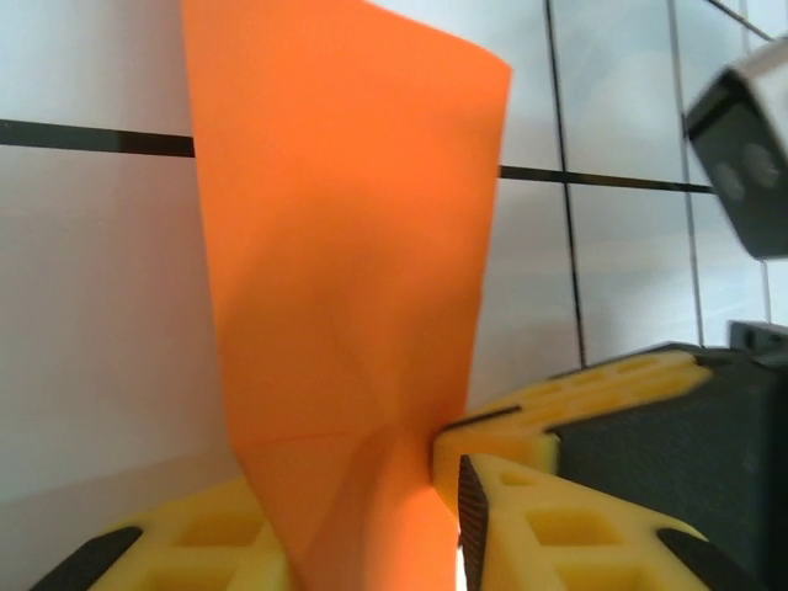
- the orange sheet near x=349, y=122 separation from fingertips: 8 centimeters
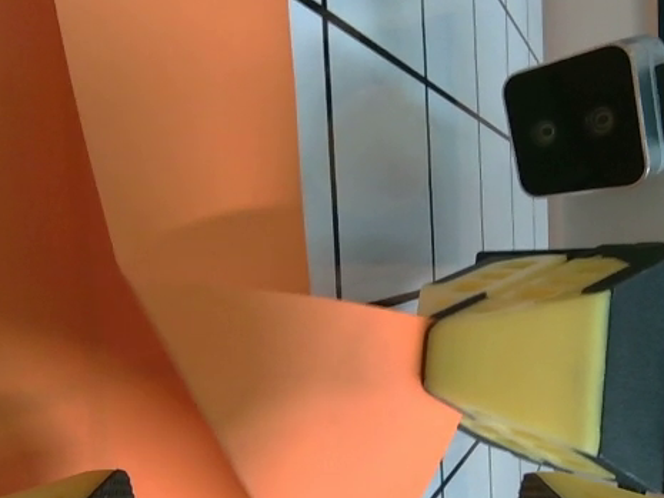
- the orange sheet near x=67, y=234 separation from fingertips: 6 centimeters
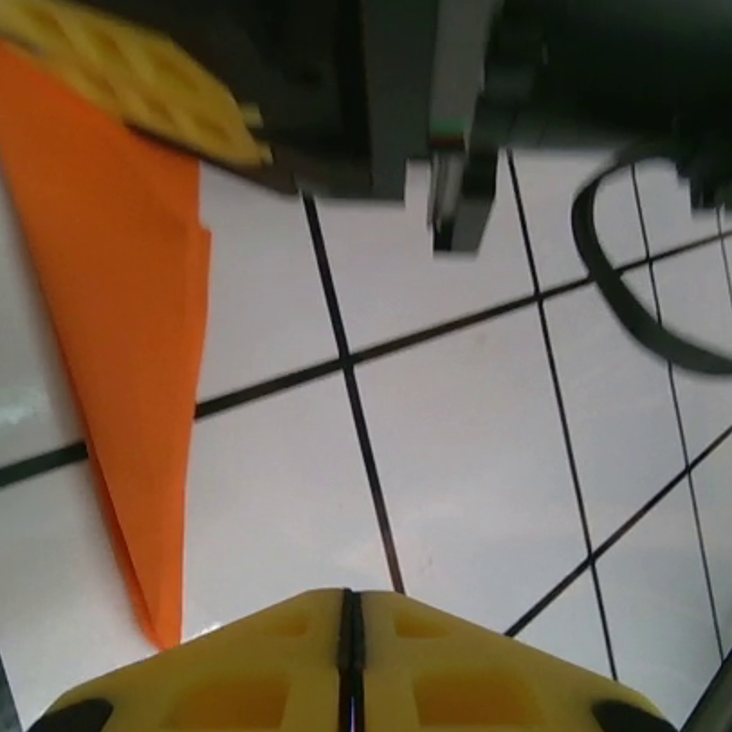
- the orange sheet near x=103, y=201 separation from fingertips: 10 centimeters
